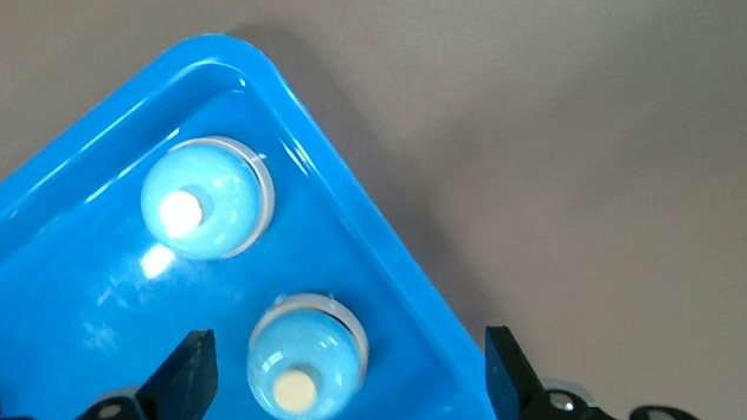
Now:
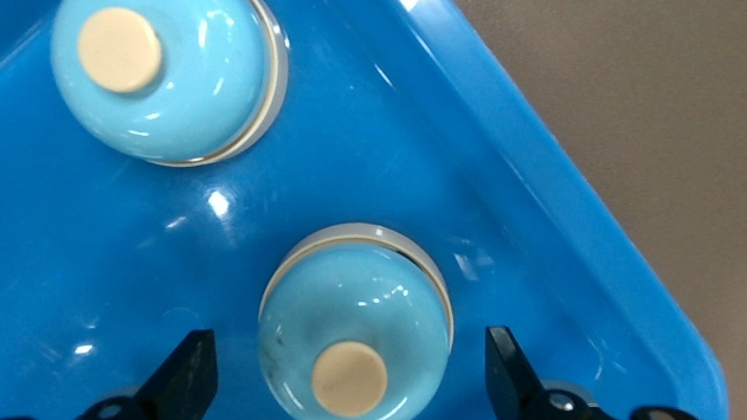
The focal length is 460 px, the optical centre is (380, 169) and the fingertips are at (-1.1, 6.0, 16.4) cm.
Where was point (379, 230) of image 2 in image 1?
[325, 300]
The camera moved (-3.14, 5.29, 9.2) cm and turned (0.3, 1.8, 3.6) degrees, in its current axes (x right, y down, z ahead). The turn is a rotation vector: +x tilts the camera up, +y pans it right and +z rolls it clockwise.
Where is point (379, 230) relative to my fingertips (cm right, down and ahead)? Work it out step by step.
Match in image 1: (325, 300)
Lens distortion: small
Corrected for the turn = (325, 300) rotated by (-0.3, -1.8, -3.6) degrees = (319, 307)
Shift in y = 307 - 230 = 77 px
Pixels from centre = 307 - 169 = 138 px
Depth = (focal length * move down - pixels from centre * move ahead) / shift = (460 * 5.29 - 138 * 9.2) / 77 = (2433.4 - 1269.6) / 77 = 1163.8 / 77 = 15.1 cm
Right of the camera = (x - centre x) * depth / focal length = (379 - 380) * 15.1 / 460 = 0.0 cm
Down from the camera = (y - centre y) * depth / focal length = (230 - 169) * 15.1 / 460 = 2.0 cm
From the fingertips = (right, down, depth) - fingertips = (0.0, 2.0, 15.1) - (-1.1, 6.0, 16.4) = (1.1, -4.0, -1.3) cm
Between the fingers? no
